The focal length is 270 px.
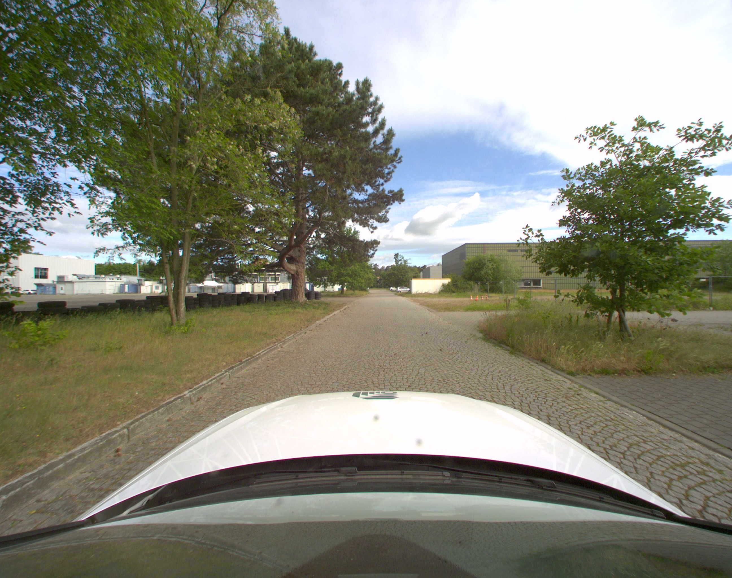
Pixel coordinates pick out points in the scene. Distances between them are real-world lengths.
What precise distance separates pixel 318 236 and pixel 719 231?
888 inches

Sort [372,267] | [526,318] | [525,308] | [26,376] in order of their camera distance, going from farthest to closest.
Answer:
[372,267]
[525,308]
[526,318]
[26,376]

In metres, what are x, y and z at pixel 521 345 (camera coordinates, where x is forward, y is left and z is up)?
(6.67, -3.65, -1.39)

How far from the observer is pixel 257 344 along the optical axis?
676cm

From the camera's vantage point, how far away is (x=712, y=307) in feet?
52.5

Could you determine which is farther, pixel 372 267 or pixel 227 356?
pixel 372 267

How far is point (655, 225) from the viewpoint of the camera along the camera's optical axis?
6497 mm

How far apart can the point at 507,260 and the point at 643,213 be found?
40149mm

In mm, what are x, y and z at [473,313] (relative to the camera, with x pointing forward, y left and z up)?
(15706, -5868, -1451)

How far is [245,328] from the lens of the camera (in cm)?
808

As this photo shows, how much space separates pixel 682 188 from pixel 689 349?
3.48 metres

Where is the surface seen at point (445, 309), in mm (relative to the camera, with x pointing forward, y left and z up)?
(18432, -5020, -1485)

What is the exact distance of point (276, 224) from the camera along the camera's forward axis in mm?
10018

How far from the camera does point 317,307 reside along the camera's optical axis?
17.0 metres

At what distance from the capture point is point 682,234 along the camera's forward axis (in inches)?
259

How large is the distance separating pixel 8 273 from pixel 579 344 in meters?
11.9

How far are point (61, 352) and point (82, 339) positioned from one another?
96 centimetres

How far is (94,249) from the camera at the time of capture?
7185 millimetres

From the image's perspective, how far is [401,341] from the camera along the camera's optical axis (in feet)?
25.5

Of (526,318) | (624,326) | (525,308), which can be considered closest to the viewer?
(624,326)

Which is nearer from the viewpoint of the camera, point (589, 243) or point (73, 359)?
point (73, 359)

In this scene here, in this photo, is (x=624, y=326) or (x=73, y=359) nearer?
(x=73, y=359)

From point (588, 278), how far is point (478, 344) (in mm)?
3086
